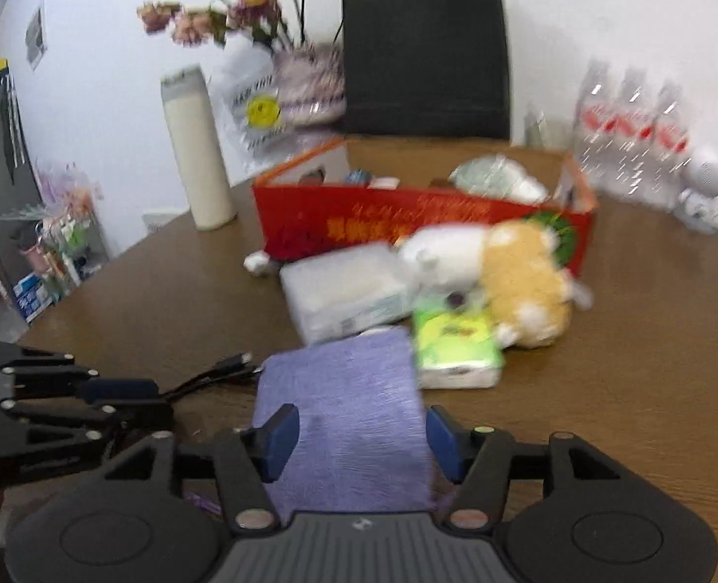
Is it the surface at (204,382) or the surface at (664,221) that's closer to the camera?
Answer:
the surface at (204,382)
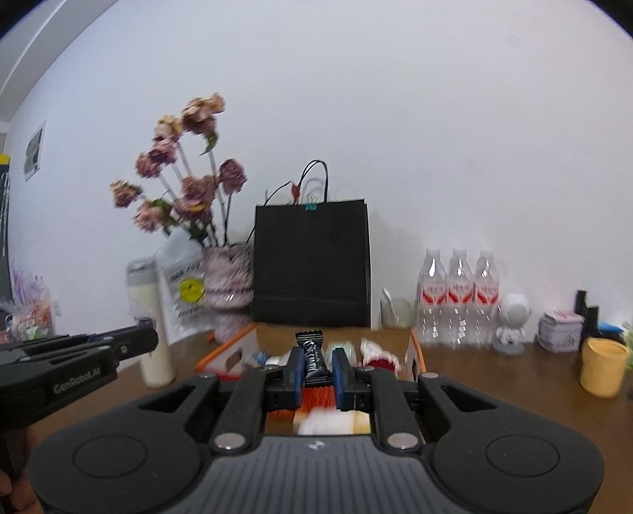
Is it the surface at (151,302) or the surface at (235,50) that's closer to the camera?
Answer:
the surface at (151,302)
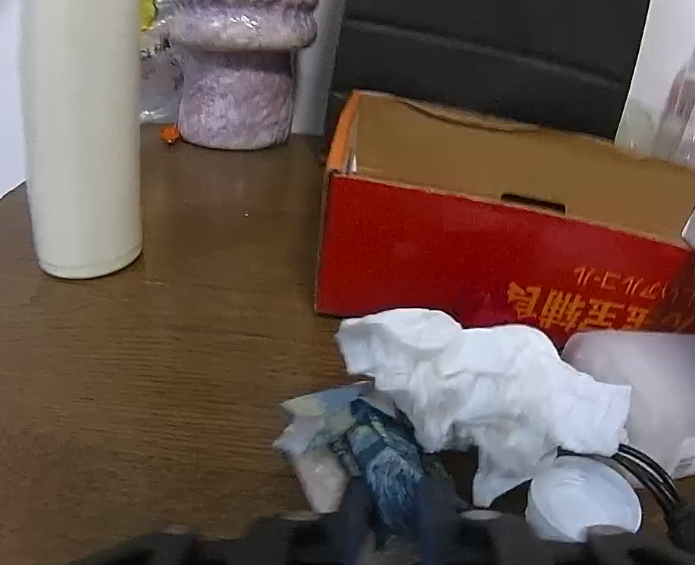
Is it the surface at (207,115) or the surface at (42,563) that's closer to the camera?
Answer:
the surface at (42,563)
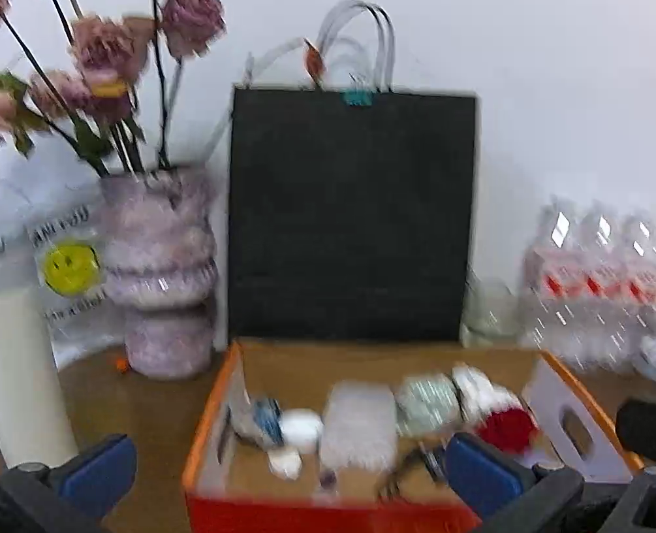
Is it the surface at (629,209) or the surface at (134,161) that's closer to the camera?
Answer:
the surface at (134,161)
